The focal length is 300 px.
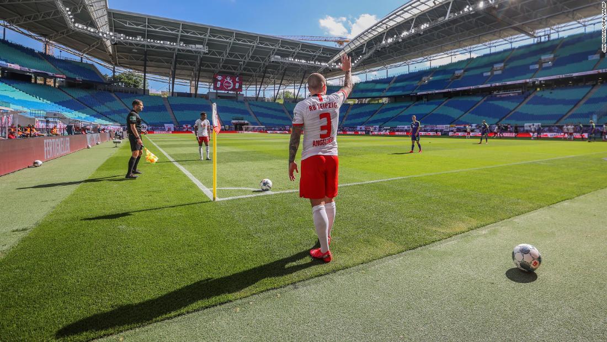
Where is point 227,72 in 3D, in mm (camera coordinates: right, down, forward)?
(-17286, -22340, 68250)

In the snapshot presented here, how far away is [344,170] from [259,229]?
6080mm

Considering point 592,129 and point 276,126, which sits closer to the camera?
point 592,129

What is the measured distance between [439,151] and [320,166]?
16.4m

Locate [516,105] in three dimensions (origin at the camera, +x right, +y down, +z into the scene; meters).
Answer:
(32.65, -9.99, 46.31)

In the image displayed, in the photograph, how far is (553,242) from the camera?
12.8 ft

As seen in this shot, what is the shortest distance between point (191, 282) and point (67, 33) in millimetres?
56203

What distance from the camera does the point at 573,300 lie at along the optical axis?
2594 millimetres

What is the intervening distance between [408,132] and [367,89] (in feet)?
94.9

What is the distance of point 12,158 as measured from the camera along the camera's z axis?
966 centimetres

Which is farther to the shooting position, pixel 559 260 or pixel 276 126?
pixel 276 126

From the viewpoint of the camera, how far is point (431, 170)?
1011 cm

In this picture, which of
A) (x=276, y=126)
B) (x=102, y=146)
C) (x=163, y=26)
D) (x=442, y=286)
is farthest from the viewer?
(x=276, y=126)

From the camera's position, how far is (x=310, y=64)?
197ft

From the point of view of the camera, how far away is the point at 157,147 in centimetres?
1995

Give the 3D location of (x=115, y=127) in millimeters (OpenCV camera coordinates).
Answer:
(-26210, -6081, 42094)

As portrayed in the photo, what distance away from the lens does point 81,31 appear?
4047 centimetres

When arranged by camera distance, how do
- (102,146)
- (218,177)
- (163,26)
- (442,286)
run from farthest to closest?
(163,26) > (102,146) > (218,177) > (442,286)

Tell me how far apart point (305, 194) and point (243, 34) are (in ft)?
171

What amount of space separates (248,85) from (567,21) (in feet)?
204

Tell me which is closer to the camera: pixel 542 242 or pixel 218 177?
pixel 542 242

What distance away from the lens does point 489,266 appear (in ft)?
10.7

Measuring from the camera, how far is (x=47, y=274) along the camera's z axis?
297 centimetres
